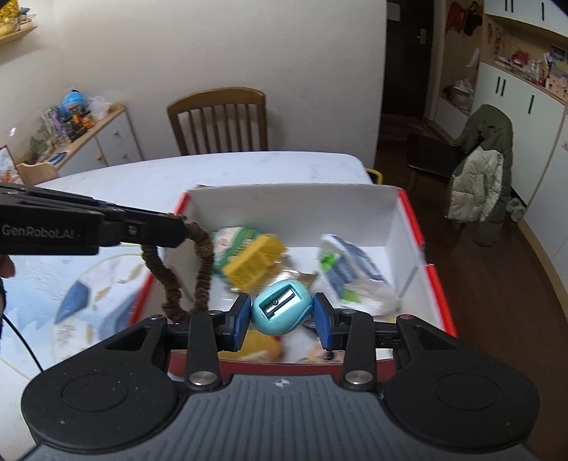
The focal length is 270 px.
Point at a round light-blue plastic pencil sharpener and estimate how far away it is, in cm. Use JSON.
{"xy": [282, 312], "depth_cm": 13.0}
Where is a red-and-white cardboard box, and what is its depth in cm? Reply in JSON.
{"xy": [408, 227], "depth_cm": 27.4}
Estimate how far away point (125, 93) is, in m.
1.030
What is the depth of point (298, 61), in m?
0.983
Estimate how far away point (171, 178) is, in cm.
55.4
